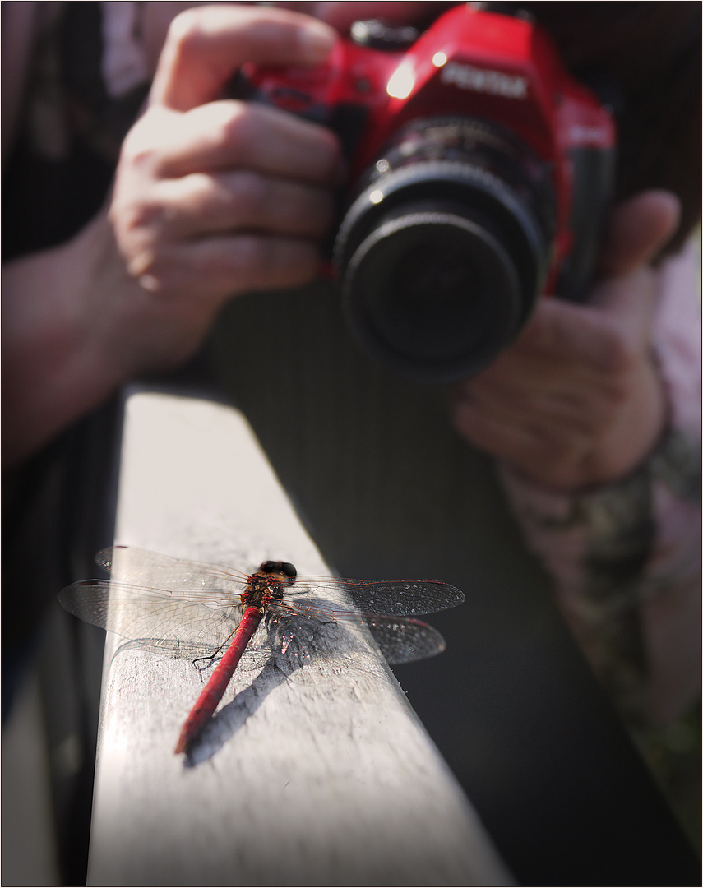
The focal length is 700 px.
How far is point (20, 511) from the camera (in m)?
0.266
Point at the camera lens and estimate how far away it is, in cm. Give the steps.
Position in the image: (445, 248)
Opposite edges: (408, 376), (482, 122)
Apparent span = sqrt((482 - 408)**2 + (376 - 122)**2) = 265 px
Real span ~ 7.5 cm
Distance = focal length * real span / apparent span = 700 * 7.5 / 265 = 19.8 cm
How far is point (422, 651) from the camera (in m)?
0.143
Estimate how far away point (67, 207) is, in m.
0.269
